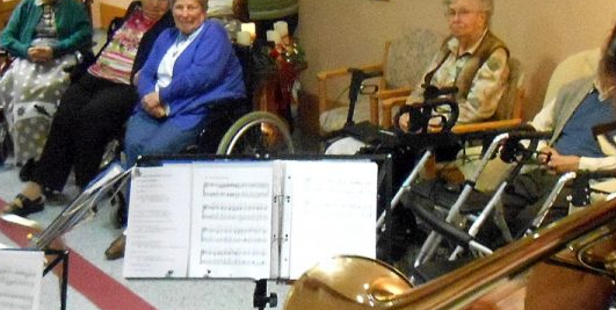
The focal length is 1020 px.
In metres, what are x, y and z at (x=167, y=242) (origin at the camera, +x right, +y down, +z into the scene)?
(-0.32, 0.20, 2.31)

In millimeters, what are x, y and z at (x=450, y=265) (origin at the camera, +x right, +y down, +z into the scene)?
(448, 350, 3264)

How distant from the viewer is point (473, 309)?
2.39m

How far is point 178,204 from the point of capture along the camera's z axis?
2313mm

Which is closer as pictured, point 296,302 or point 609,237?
point 609,237

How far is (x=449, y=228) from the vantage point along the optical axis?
314 cm

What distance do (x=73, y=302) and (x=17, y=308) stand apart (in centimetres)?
207

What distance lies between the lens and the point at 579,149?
13.5ft

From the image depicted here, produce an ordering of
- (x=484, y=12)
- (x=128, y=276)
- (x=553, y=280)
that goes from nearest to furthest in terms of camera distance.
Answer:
1. (x=553, y=280)
2. (x=128, y=276)
3. (x=484, y=12)

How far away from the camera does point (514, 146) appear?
3.90m

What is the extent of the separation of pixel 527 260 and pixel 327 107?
456cm

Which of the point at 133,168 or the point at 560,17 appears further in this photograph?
the point at 560,17

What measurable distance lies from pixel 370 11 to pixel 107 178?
364cm

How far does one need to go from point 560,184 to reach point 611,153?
554mm

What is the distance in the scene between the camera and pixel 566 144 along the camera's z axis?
416 centimetres

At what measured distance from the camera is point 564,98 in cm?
425

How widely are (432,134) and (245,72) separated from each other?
1.24 m

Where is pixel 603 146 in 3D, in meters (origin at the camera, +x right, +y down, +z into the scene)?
(1.09, -0.03, 3.91)

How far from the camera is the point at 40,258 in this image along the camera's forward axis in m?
2.10

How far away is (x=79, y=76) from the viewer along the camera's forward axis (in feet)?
17.9

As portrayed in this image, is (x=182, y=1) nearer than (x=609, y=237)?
No

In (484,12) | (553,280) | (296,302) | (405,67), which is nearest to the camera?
(553,280)

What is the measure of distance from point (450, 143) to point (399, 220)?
36cm
